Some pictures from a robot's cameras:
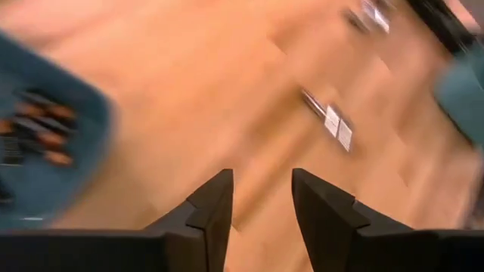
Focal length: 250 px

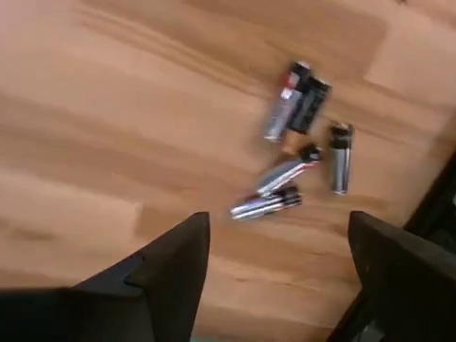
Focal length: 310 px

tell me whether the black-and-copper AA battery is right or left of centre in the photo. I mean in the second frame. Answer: right
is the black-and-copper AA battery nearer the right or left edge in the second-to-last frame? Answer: left
